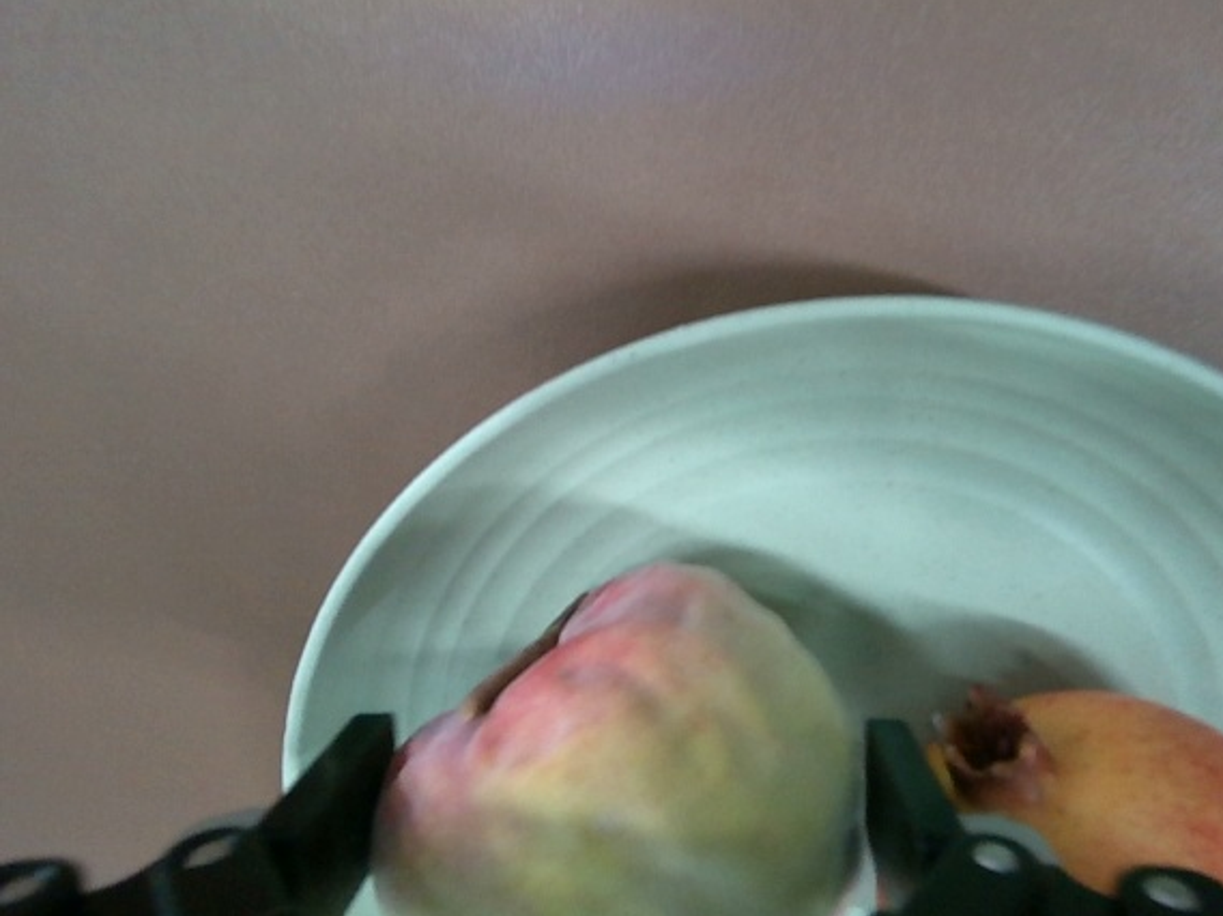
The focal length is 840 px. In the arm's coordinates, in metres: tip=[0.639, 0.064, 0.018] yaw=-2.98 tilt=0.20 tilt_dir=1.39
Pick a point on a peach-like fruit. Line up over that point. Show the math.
Peach-like fruit: pixel (637, 768)
Going straight down, the gripper lands at: (649, 678)
Offset right in the image ≈ 0.005 m
Offset up in the image ≈ 0.026 m, after correcting for the viewing angle (in raw pixels, the point is below the landing spot)
Image right, in the arm's axes = (cos(yaw), sin(yaw)) = (cos(-2.98), sin(-2.98)) = (-0.987, -0.161)
Image up, in the arm's axes = (-sin(yaw), cos(yaw)) = (0.161, -0.987)
Move = offset right · image right + offset up · image up = 0.005 · (-0.987, -0.161) + 0.026 · (0.161, -0.987) = (-0.001, -0.026) m
Goal = tip + move = (0.639, 0.064) + (-0.001, -0.026) = (0.638, 0.038) m
Distance to move = √((-0.001)² + (-0.026)²) = 0.026 m
Already lined up (within 0.02 m)? 0.026 ≥ 0.02, so no
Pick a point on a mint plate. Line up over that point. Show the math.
Mint plate: pixel (860, 459)
Going straight down, the gripper lands at: (649, 678)
Offset right in the image ≈ 0.042 m
Offset up in the image ≈ 0.054 m
Image right, in the arm's axes = (cos(yaw), sin(yaw)) = (cos(-2.98), sin(-2.98)) = (-0.987, -0.161)
Image up, in the arm's axes = (-sin(yaw), cos(yaw)) = (0.161, -0.987)
Move = offset right · image right + offset up · image up = 0.042 · (-0.987, -0.161) + 0.054 · (0.161, -0.987) = (-0.033, -0.060) m
Goal = tip + move = (0.639, 0.064) + (-0.033, -0.060) = (0.606, 0.004) m
Distance to move = √((-0.033)² + (-0.060)²) = 0.068 m
Already lined up (within 0.02 m)? 0.068 ≥ 0.02, so no
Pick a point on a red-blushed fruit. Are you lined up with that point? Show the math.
Red-blushed fruit: pixel (1161, 790)
Going straight down, the gripper lands at: (649, 678)
Offset right in the image ≈ 0.085 m
Offset up in the image ≈ 0.014 m, after correcting for the viewing angle (in raw pixels, the point is below the landing spot)
Image right, in the arm's axes = (cos(yaw), sin(yaw)) = (cos(-2.98), sin(-2.98)) = (-0.987, -0.161)
Image up, in the arm's axes = (-sin(yaw), cos(yaw)) = (0.161, -0.987)
Move = offset right · image right + offset up · image up = 0.085 · (-0.987, -0.161) + 0.014 · (0.161, -0.987) = (-0.082, -0.028) m
Goal = tip + move = (0.639, 0.064) + (-0.082, -0.028) = (0.557, 0.036) m
Distance to move = √((-0.082)² + (-0.028)²) = 0.087 m
Lined up (within 0.02 m)? 0.087 ≥ 0.02, so no
